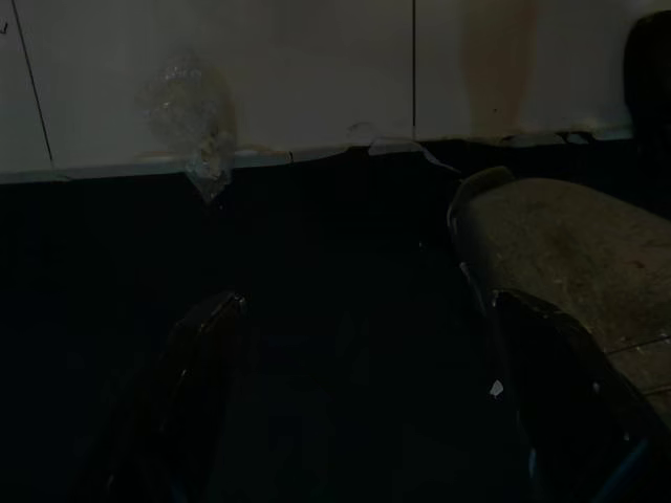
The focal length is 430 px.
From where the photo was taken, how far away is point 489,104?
55.4 centimetres

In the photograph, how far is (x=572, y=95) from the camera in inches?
21.47

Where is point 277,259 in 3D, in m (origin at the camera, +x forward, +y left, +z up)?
(0.619, 0.094, -0.015)

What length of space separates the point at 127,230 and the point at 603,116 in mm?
676

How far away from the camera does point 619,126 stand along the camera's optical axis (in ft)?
1.816

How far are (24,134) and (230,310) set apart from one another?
2.275 ft

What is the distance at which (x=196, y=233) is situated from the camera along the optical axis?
24.21 inches

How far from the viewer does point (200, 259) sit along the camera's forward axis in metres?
0.624

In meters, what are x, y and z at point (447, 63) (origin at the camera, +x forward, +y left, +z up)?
(0.541, -0.134, 0.237)

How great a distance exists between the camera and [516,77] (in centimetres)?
54.2

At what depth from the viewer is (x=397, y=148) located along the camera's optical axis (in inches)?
22.70

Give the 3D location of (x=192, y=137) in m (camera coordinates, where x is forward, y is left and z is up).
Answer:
(0.574, 0.203, 0.151)

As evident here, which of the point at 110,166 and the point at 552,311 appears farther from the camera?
the point at 110,166

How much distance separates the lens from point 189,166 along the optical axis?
1.922 ft

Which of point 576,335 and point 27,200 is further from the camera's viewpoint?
point 27,200

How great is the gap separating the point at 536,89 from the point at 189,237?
0.513 metres

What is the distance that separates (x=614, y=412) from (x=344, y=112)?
540 millimetres

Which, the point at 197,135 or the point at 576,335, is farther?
the point at 197,135

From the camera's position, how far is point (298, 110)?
564 mm

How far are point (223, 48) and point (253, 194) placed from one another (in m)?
0.191

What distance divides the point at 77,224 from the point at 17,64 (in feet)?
0.745
